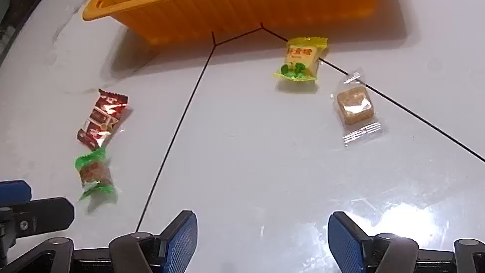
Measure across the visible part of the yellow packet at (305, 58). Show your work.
Real size ≈ 2.5 cm
Endpoints: (286, 52), (317, 62)
Apparent size = √((317 - 286)² + (62 - 52)²) = 33 px
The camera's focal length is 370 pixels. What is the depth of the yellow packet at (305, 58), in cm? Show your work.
Depth = focal length × real size / apparent size = 370 × 2.5 / 33 = 28.0 cm
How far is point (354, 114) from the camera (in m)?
0.24
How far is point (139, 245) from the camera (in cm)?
9.2
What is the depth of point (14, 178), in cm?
31.3
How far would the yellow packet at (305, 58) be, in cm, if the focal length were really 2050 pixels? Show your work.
Depth = focal length × real size / apparent size = 2050 × 2.5 / 33 = 155.3 cm
